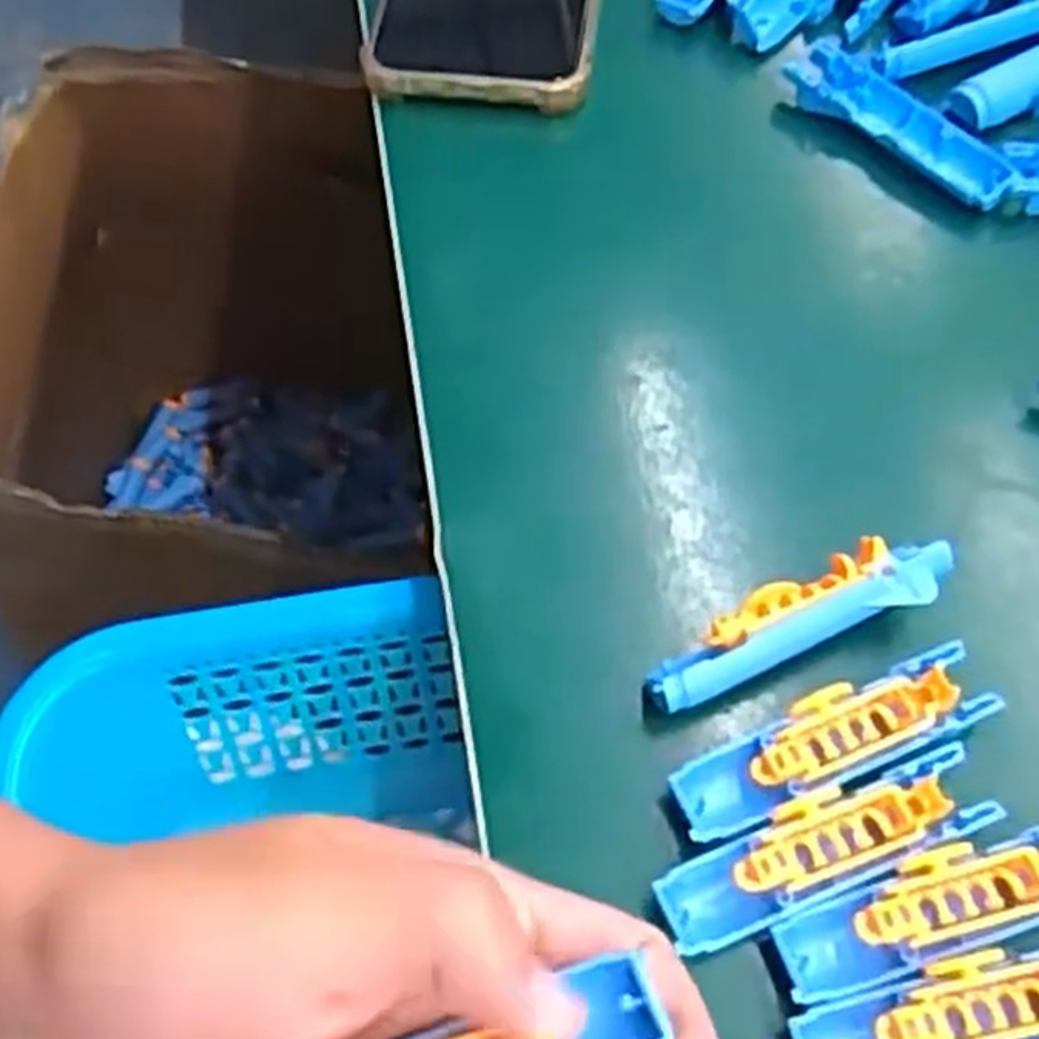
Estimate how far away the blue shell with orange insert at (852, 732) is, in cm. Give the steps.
Opposite edges: (668, 803), (964, 663)
Real size ≈ 7.5 cm
Size in the image = √((964 − 668)² + (803 − 663)²) = 327 px
Focal length ≈ 1230 px
Distance from the camera = focal length × real size ÷ size in the image = 1230 × 7.5 ÷ 327 = 28.2 cm
